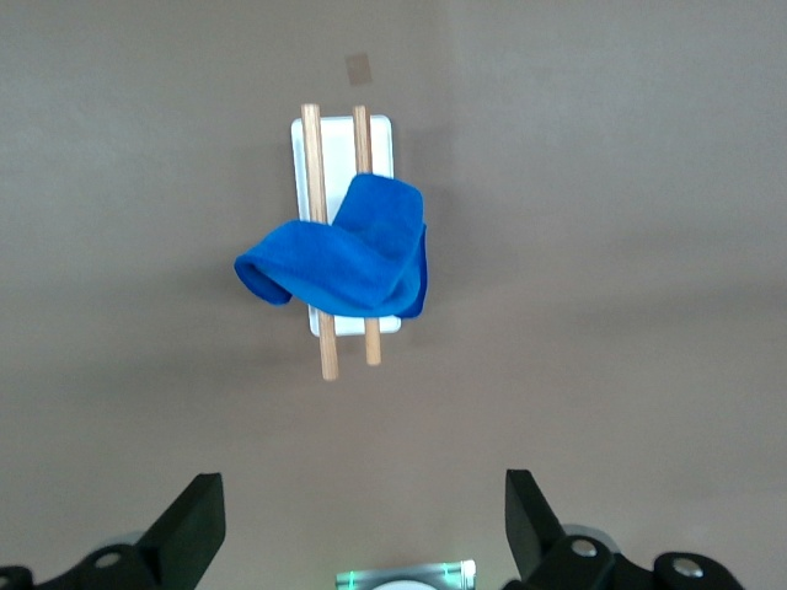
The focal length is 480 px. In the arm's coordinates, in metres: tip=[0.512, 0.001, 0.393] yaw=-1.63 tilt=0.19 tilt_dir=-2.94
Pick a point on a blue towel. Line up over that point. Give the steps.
Blue towel: pixel (359, 267)
Spot straight below the gripper: (370, 304)
Gap right in the image ≈ -0.007 m
Gap up in the image ≈ 0.031 m
Image right, in the arm's axes = (cos(yaw), sin(yaw)) = (cos(-1.63), sin(-1.63)) = (-0.059, -0.998)
Image up, in the arm's axes = (-sin(yaw), cos(yaw)) = (0.998, -0.059)
Move = gap right * image right + gap up * image up = -0.007 * (-0.059, -0.998) + 0.031 * (0.998, -0.059) = (0.031, 0.005) m
Target = tip + move = (0.512, 0.001) + (0.031, 0.005) = (0.543, 0.006) m
Distance to move = sqrt(0.031^2 + 0.005^2) = 0.031 m
Already lined up (within 0.02 m)? 0.031 >= 0.02, so no
